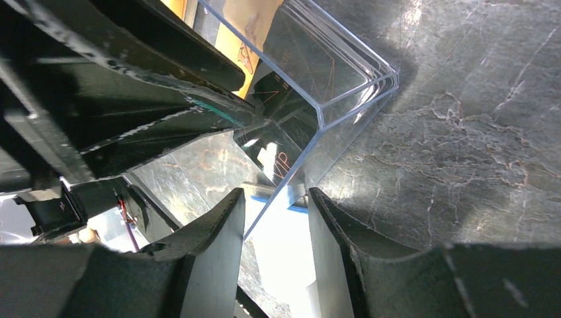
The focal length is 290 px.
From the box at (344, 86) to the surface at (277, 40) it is four centimetres.
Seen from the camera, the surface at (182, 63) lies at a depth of fourteen centimetres.
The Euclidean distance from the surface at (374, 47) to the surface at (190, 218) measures thirty centimetres.
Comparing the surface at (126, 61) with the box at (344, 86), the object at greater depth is the box at (344, 86).
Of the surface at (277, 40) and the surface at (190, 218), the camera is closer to the surface at (277, 40).
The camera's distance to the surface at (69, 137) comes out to ten centimetres.
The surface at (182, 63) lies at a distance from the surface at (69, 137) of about six centimetres.
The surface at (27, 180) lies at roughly ten centimetres from the camera.
